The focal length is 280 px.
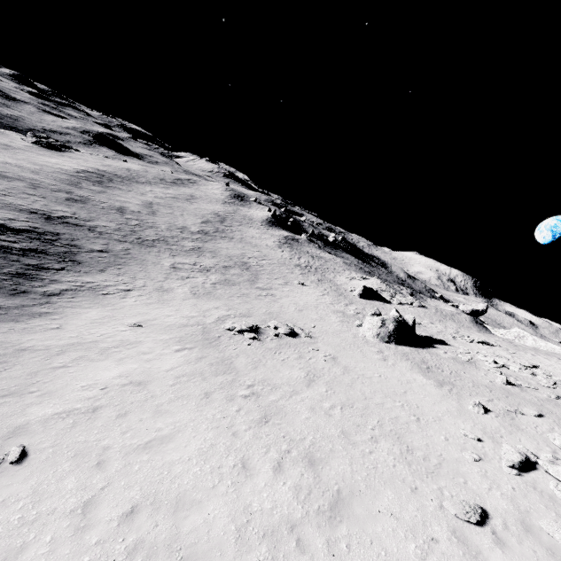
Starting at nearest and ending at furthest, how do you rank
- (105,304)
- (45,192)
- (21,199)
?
(105,304) → (21,199) → (45,192)

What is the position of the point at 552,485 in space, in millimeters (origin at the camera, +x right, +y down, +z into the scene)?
(9062, 6825, 9375)

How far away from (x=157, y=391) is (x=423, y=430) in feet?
38.2

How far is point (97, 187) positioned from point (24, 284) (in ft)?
180

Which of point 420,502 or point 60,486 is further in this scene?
point 420,502

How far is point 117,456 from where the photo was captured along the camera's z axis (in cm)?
877

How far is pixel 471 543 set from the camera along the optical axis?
24.1 feet

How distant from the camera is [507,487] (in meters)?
9.32

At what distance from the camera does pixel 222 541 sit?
6728mm

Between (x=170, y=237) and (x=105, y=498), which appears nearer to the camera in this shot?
(x=105, y=498)

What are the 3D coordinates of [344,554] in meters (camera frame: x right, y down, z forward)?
(1.53, 6.53, 6.72)

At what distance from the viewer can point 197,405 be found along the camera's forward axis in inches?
466

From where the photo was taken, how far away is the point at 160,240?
46274 millimetres

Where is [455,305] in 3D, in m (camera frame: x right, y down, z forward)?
(35.00, 5.04, 56.67)

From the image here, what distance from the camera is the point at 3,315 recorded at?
16.0m

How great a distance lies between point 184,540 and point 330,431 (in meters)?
6.21

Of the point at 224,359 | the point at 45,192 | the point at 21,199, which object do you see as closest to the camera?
the point at 224,359

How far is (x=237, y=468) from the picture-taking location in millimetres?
8882

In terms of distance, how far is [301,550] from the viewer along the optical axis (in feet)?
22.0

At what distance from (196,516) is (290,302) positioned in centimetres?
2758

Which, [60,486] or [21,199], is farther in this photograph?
[21,199]

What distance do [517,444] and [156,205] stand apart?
76002mm

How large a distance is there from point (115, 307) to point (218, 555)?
63.6 ft
